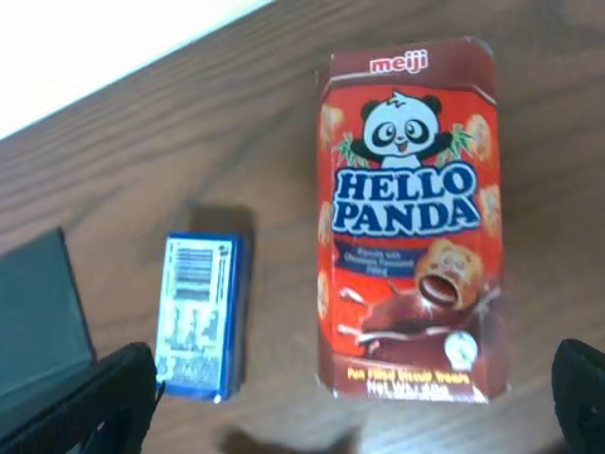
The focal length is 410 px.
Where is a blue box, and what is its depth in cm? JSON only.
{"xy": [199, 317], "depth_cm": 19.1}
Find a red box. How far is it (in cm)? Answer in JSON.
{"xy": [407, 221], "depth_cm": 15.9}
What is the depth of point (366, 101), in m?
0.170
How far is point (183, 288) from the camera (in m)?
0.195
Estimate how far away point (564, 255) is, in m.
0.187
